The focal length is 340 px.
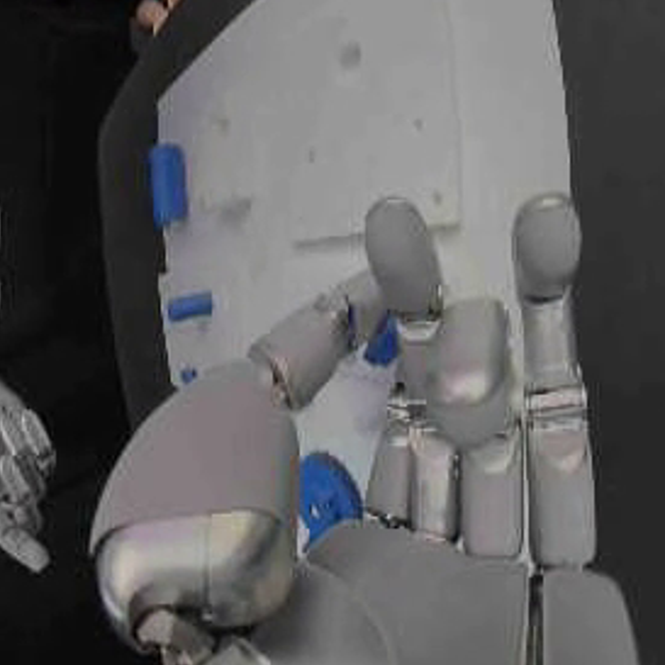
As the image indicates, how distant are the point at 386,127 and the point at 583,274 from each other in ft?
0.366

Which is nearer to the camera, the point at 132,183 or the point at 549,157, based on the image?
the point at 549,157

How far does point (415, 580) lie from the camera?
0.067 metres

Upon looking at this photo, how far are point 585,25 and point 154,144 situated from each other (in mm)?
439

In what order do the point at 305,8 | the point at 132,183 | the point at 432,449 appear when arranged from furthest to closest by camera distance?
the point at 132,183, the point at 305,8, the point at 432,449

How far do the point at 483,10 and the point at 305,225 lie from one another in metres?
0.139

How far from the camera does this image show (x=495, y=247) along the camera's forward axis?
139 millimetres

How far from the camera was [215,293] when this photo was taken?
28.5cm

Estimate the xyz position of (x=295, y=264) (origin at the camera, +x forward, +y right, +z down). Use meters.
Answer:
(0.217, -0.024, -0.036)

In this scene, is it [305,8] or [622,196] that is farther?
[305,8]

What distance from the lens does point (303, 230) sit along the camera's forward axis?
0.202 metres

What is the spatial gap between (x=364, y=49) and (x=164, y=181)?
21.8cm

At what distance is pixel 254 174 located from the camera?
228 mm

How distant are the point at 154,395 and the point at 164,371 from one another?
0.072 metres

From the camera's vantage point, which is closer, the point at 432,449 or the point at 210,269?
the point at 432,449

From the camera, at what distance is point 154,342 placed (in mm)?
437

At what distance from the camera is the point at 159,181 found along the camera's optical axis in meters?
0.281

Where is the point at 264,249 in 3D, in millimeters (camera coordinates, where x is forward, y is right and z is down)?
(235, -50, -48)

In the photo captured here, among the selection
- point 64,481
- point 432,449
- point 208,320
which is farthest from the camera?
point 64,481

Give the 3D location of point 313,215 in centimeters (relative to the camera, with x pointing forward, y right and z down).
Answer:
(19.5, -1.2, -5.6)

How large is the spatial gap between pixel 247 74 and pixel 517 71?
0.631 feet

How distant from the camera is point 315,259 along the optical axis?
20.5cm

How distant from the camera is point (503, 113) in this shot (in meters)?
0.126
